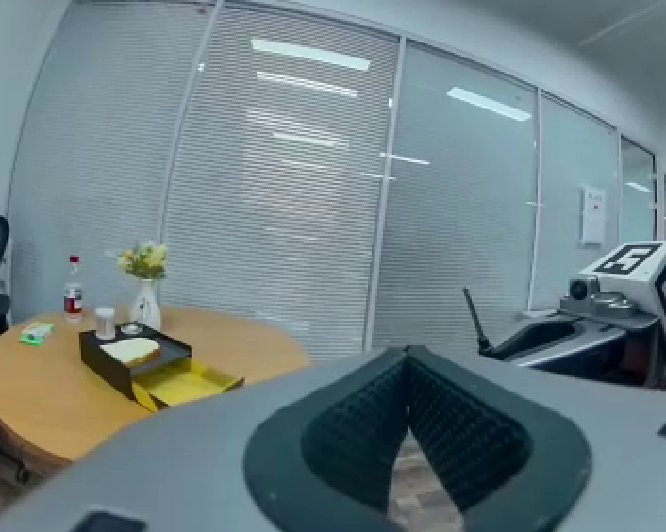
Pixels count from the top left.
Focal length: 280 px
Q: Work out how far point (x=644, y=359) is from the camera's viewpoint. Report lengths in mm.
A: 142
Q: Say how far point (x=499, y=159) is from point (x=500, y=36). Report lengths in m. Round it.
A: 0.96
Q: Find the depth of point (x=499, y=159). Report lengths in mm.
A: 1465
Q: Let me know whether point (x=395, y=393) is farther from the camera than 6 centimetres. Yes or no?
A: Yes
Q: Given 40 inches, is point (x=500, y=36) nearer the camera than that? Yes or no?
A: No
